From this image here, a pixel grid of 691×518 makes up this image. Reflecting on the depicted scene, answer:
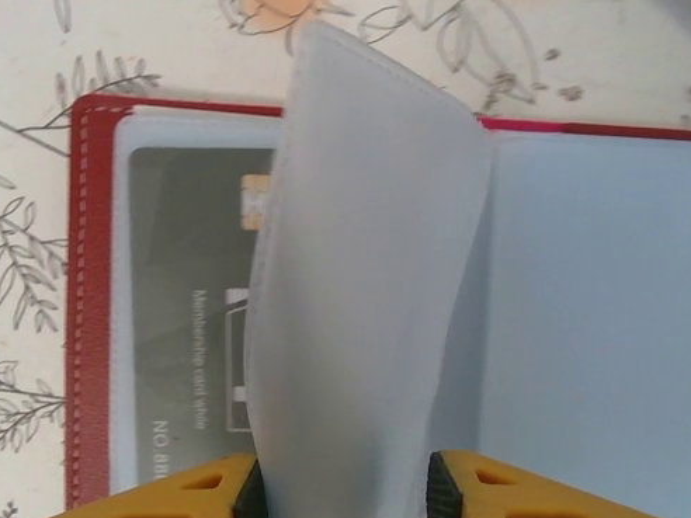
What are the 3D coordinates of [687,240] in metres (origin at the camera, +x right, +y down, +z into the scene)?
(0.073, -0.004, 0.118)

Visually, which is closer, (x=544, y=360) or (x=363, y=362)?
(x=363, y=362)

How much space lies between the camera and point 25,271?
0.407 ft

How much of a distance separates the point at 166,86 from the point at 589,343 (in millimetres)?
108

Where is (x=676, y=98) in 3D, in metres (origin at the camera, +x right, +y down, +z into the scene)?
(0.070, -0.034, 0.117)

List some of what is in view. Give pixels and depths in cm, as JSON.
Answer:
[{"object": "card holder", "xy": [83, 295], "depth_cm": 12.4}, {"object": "grey card", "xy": [183, 323], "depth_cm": 12.2}]

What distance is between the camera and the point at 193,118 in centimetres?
12.1

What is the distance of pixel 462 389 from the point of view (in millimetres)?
121

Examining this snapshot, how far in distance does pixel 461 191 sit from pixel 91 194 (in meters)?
0.081

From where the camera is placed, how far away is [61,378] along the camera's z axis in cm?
12.5

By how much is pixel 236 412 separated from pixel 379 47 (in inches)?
3.37

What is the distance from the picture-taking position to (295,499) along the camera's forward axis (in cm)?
9.8

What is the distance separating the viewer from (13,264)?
12.4 centimetres

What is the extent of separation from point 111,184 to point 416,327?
75 mm

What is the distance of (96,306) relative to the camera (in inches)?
4.87

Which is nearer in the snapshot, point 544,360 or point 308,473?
point 308,473

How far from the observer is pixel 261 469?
89mm
